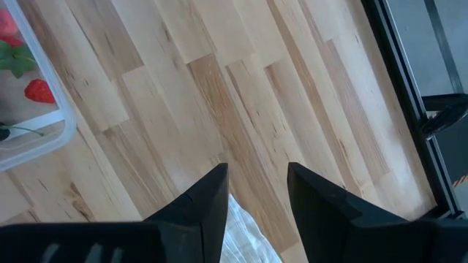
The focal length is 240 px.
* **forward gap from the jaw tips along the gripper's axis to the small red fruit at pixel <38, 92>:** 14.5 centimeters
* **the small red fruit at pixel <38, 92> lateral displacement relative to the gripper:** 21.7 centimeters left
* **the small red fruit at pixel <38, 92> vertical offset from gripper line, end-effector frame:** 0.9 centimeters up
